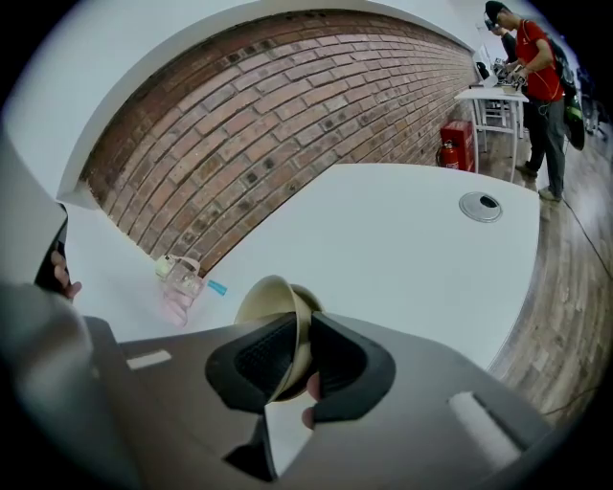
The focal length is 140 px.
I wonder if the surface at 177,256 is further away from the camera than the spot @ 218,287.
yes
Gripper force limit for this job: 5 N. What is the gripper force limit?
5 N
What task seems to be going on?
Gripping a beige cup-like object
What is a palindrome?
A palindrome is a word or phrase that reads the same forwards and backwards.
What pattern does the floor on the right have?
Wood-plank grain
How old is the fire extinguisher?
The photo can't show how old the fire extinguisher is.
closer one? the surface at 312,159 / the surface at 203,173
the surface at 203,173
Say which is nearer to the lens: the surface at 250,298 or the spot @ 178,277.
the surface at 250,298
